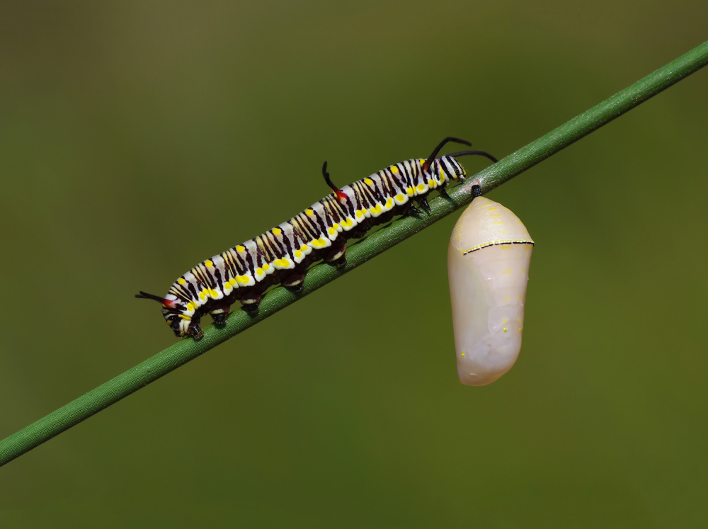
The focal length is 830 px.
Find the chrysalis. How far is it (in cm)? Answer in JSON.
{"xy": [487, 288], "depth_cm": 8.6}
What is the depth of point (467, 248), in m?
0.087
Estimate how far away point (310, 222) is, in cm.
9.9
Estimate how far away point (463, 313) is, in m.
0.088
